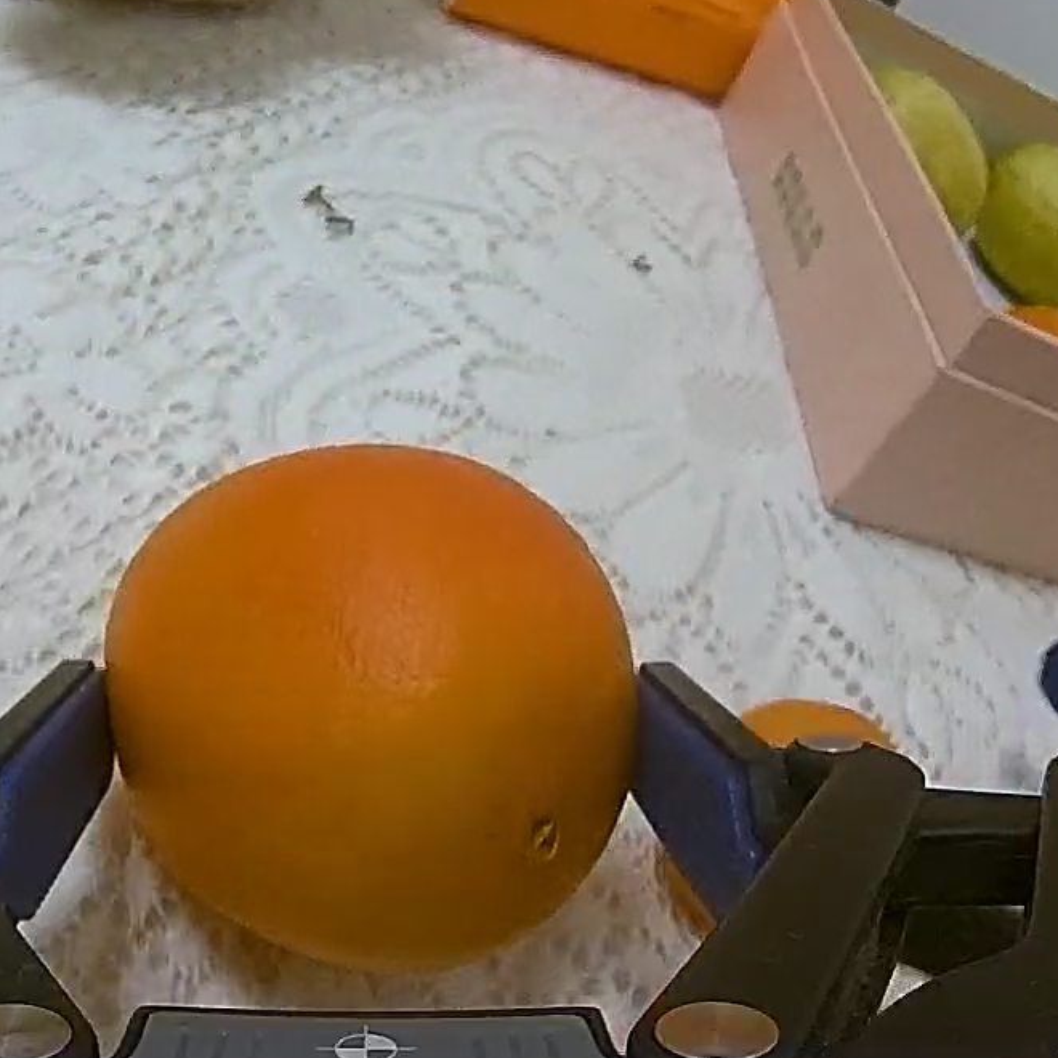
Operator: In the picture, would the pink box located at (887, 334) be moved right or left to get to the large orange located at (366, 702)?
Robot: left
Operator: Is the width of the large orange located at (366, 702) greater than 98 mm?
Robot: no
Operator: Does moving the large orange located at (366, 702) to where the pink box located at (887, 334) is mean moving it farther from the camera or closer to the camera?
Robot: farther
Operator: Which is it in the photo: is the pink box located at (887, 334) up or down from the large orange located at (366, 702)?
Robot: up
